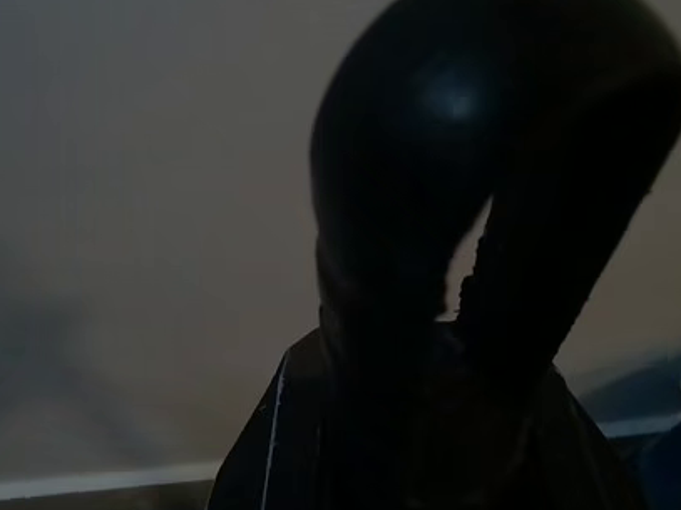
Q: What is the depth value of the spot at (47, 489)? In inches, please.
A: 24.5 inches
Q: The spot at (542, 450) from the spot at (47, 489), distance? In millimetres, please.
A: 648 millimetres
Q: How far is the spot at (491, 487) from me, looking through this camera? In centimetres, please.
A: 7.1 centimetres
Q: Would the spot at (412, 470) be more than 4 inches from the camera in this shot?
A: nope
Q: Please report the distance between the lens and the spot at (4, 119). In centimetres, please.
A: 26.5 centimetres
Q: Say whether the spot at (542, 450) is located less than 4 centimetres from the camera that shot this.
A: nope
